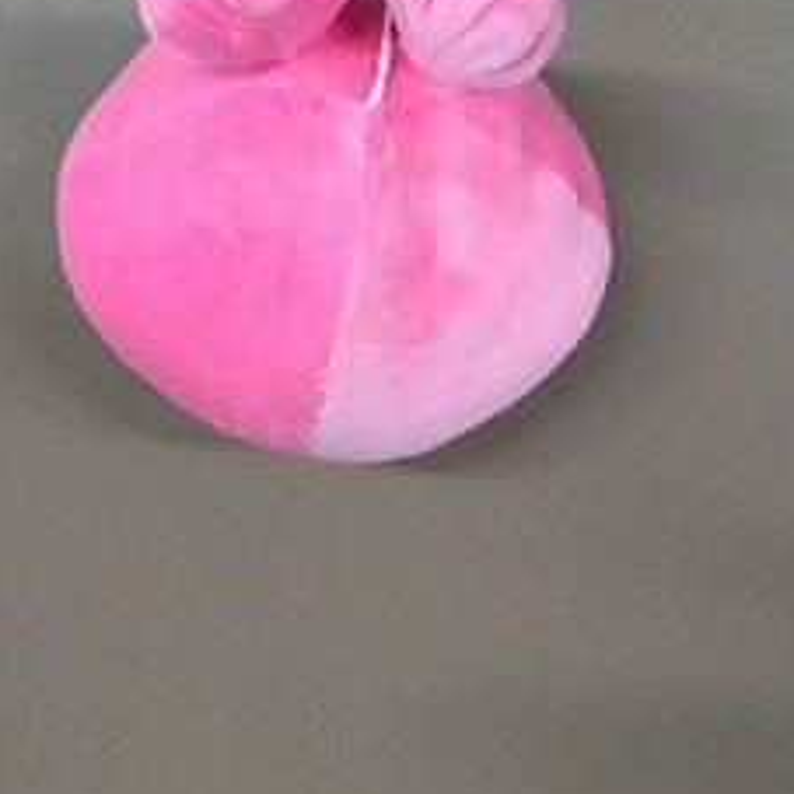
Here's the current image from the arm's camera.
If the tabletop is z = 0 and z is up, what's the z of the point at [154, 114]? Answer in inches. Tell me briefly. Its height is 4.7 in.
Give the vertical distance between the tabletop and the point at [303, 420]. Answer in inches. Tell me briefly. Its height is 4.3 in.
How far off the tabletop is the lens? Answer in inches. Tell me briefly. It's 21.2 in up.
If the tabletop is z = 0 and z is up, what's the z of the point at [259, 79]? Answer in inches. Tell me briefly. It's 5.5 in up.
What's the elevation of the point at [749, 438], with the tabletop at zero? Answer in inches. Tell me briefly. Its height is 0.0 in.
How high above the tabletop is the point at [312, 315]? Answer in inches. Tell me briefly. Its height is 5.3 in.
